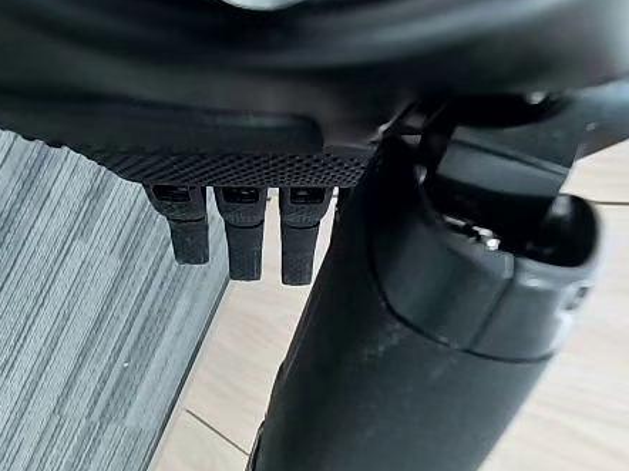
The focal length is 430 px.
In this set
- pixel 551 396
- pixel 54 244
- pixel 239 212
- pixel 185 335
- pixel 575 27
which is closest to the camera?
pixel 575 27

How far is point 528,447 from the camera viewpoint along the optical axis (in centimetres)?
41.5

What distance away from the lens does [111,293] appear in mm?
675

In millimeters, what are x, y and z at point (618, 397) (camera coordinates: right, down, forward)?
(268, 144, 395)

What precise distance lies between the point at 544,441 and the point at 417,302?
1.472ft

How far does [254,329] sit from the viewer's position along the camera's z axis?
2.327 feet

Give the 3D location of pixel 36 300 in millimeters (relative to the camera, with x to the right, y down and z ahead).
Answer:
(-406, 95, 601)

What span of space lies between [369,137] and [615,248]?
1.590ft

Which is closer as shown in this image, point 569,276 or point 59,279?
point 569,276

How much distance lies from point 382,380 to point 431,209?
2.5 centimetres

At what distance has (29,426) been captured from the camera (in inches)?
24.14

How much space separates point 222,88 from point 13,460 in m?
0.790

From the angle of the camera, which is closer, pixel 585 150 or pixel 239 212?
pixel 585 150

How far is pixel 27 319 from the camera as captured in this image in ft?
1.955

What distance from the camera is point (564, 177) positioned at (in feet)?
0.190

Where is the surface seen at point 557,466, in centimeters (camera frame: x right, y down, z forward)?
(22.0, 21.0, 39.7)

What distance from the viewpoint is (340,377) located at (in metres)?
0.064

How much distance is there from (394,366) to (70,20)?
56mm

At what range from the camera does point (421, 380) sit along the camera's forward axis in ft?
0.197

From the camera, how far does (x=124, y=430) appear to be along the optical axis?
0.720 m

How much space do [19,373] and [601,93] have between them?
0.747m

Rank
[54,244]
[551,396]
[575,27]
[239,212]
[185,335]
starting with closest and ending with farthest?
[575,27] → [239,212] → [551,396] → [54,244] → [185,335]
